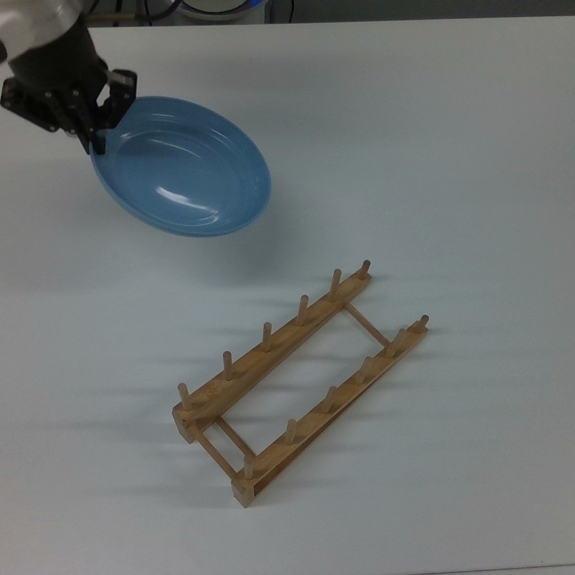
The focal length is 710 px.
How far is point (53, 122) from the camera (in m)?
0.693
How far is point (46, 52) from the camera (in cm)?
57.6
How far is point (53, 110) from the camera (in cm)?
66.7
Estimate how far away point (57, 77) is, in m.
0.601
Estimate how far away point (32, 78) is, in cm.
60.1
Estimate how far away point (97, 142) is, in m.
0.723
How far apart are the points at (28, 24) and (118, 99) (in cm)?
13.2
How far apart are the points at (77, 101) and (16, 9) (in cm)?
13.2
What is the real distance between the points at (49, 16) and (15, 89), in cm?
13.5
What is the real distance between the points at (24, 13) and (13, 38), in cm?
2.2
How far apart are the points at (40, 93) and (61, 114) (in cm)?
2.7
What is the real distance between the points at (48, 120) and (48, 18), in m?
0.158
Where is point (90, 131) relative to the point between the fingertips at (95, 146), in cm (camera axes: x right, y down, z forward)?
0.6, -0.7, -4.2
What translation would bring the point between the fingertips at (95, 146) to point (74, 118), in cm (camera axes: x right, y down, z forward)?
-1.0, -1.9, -4.3
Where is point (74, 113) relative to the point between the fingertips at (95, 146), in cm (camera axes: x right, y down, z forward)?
-1.0, -2.5, -4.0
